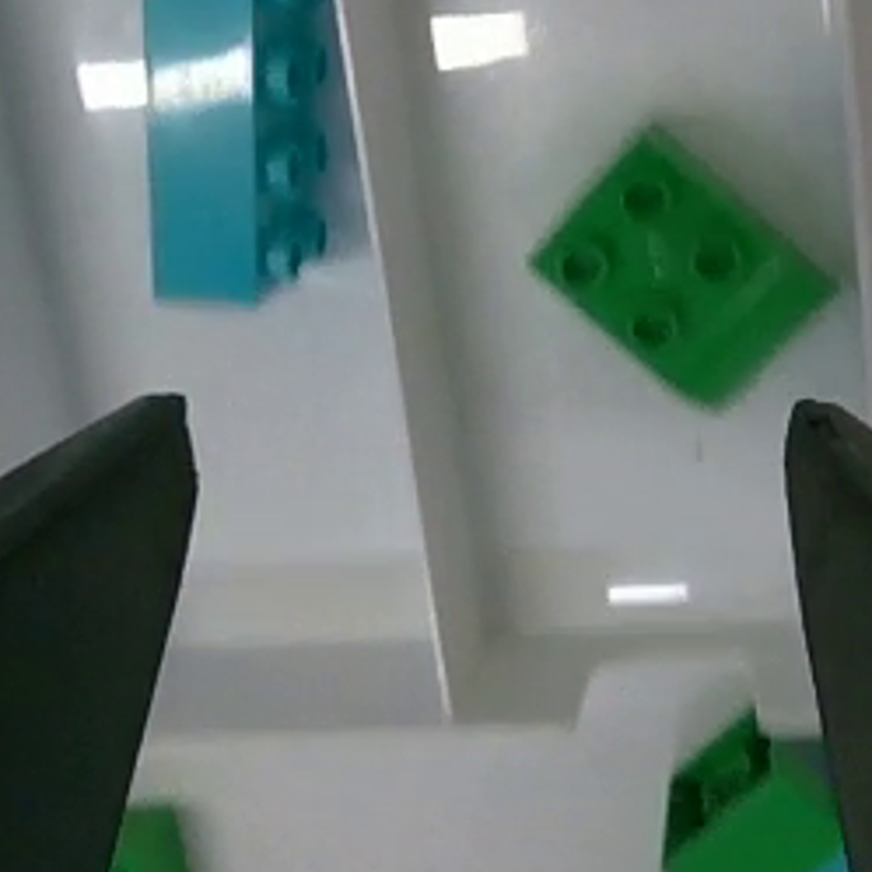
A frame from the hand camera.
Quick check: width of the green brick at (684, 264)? 0.044 metres
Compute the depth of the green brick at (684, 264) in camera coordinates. 0.236 metres
